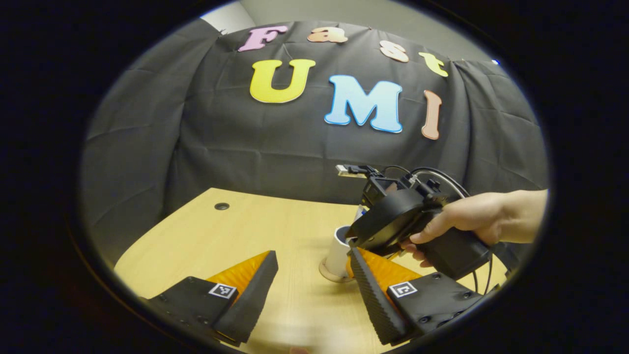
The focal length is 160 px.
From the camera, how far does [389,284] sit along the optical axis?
0.238 feet

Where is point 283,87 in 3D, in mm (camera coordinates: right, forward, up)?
(-167, 711, 584)

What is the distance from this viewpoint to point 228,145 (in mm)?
766

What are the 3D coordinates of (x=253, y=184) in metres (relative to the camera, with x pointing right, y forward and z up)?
(-0.335, 0.819, -0.024)

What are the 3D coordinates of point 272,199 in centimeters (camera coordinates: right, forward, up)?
(-19.0, 69.4, -9.9)

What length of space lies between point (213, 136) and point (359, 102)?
0.85 m

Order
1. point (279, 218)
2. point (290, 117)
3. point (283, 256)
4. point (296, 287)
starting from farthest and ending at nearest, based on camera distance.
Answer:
1. point (290, 117)
2. point (279, 218)
3. point (283, 256)
4. point (296, 287)

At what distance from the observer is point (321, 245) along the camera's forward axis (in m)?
0.42

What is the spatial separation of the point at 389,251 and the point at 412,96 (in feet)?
3.21

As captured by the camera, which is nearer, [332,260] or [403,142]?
[332,260]

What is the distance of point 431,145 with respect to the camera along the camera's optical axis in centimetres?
71.1

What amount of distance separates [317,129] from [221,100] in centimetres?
62.7

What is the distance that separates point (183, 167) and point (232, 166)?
0.42 m

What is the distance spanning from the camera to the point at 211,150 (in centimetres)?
76.7

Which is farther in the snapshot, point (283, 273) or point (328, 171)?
point (328, 171)

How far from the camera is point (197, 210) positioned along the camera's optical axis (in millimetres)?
475

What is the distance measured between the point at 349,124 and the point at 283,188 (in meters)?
0.52

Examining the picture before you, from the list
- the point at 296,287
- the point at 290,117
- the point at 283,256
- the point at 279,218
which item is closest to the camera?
the point at 296,287

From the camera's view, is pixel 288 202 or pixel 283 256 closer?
pixel 283 256

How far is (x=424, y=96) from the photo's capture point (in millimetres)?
661

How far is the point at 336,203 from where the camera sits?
2.772 feet

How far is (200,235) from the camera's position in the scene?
352 mm

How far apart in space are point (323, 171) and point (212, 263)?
26.43 inches
